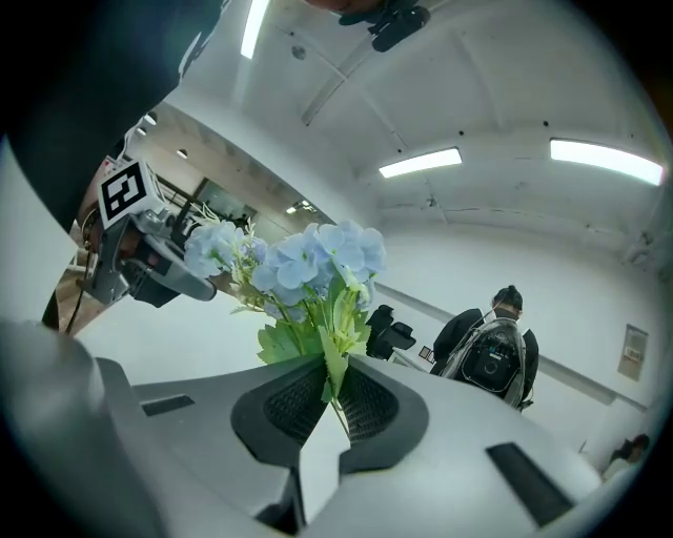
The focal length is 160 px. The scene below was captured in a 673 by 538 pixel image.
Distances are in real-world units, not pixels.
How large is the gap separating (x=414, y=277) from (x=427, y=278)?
0.773 feet

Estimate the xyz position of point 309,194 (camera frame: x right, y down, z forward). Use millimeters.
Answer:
(-505, -1485, 2807)

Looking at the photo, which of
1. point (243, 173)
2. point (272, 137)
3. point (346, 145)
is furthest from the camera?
point (243, 173)

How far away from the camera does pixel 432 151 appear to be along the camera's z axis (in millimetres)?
1397

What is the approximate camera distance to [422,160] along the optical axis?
5.189 feet

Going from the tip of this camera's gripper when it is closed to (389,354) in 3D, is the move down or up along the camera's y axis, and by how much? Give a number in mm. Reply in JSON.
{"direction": "down", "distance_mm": 1048}

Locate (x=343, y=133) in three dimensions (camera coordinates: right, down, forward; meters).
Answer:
(0.135, -2.686, 2.479)

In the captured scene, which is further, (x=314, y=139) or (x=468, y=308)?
(x=314, y=139)

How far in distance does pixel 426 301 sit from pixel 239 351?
2.620 m

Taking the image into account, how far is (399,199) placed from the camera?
10.614ft

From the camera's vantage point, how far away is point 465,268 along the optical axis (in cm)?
202.3

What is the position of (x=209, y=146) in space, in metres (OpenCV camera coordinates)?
(-3.097, -3.105, 2.633)

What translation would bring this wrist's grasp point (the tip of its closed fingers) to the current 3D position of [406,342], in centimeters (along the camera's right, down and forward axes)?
(97.2, 89.7, 187.8)

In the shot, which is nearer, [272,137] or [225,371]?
[225,371]

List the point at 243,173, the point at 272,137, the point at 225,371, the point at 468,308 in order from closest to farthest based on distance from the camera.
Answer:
the point at 225,371 → the point at 468,308 → the point at 272,137 → the point at 243,173

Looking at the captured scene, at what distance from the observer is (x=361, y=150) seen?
2.682m

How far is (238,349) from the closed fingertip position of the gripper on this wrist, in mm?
352

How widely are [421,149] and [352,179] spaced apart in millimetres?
1495

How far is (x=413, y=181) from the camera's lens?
100.28 inches

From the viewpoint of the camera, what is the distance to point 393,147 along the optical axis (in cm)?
220.3

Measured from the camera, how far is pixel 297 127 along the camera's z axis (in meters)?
2.255

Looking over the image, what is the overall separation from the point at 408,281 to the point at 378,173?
226.9 cm

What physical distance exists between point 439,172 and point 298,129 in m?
2.569

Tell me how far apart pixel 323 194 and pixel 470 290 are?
2.998 meters

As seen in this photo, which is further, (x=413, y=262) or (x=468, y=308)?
(x=413, y=262)

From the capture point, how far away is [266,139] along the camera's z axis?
213.8 centimetres

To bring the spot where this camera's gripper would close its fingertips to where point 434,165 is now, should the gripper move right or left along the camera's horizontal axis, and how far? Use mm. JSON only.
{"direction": "right", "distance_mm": 1206}
